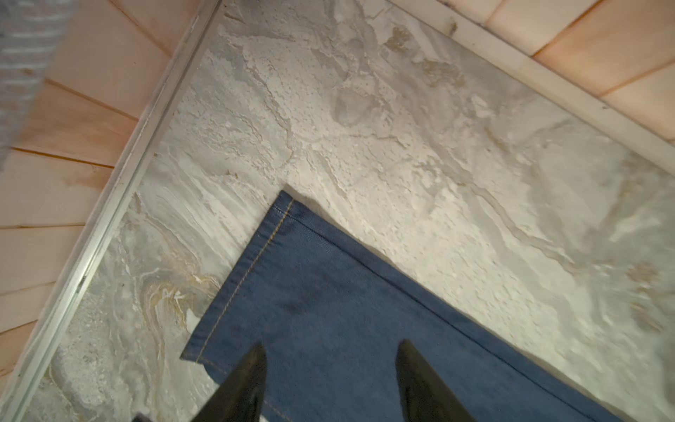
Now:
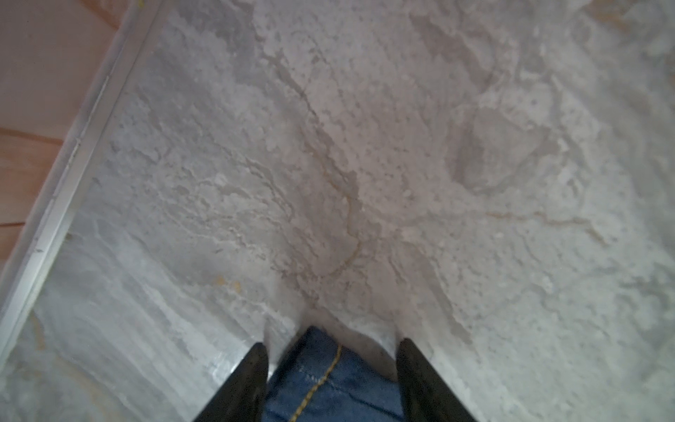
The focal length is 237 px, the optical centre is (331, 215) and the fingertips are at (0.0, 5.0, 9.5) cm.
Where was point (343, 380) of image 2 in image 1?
[295, 214]
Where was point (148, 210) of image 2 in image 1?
[194, 140]
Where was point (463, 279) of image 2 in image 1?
[341, 167]
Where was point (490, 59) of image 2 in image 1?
[346, 66]
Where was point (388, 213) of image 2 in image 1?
[305, 137]
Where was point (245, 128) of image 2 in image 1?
[239, 100]
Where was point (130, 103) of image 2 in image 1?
[186, 91]
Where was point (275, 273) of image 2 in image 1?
[253, 168]
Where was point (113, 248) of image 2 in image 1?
[176, 159]
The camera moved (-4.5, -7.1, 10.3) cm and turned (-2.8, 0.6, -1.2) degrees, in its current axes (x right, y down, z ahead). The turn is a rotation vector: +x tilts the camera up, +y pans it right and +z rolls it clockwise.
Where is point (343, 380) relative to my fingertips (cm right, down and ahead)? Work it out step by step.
Same point in image 1: (295, 214)
Lens distortion: small
With the camera's turn undone = (295, 214) rotated by (2.8, -0.6, 1.2) degrees = (293, 202)
Shift in y = 202 - 380 = -178 px
Pixels from centre = 202 - 215 = -13 px
Depth = (focal length · move down - pixels from centre · move ahead) / shift = (237 · (-7.1) - (-13) · 10.3) / (-178) = (-1682.7 - (-133.9)) / (-178) = -1548.8 / (-178) = 8.7 cm
Right of the camera ≈ 0.5 cm
Down from the camera ≈ 5.7 cm
Offset = (right, down, depth) - fingertips = (0.5, 5.7, 8.7) - (0.0, 5.0, 9.5) = (0.5, 0.7, -0.8) cm
Between the fingers? yes
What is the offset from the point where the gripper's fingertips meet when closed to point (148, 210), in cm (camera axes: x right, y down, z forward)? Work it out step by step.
Same point in image 1: (194, 140)
Lens distortion: small, but non-square pixels can throw off triangulation
Depth ≈ 9.5 cm
Right of the camera = (x - centre x) · depth / focal length = (148 - 331) · 9.5 / 237 = -7.3 cm
Down from the camera = (y - centre y) · depth / focal length = (210 - 215) · 9.5 / 237 = -0.2 cm
Offset = (right, down, depth) - fingertips = (-7.3, -0.2, 9.5) - (0.0, 5.0, 9.5) = (-7.3, -5.2, 0.0) cm
Between the fingers? no
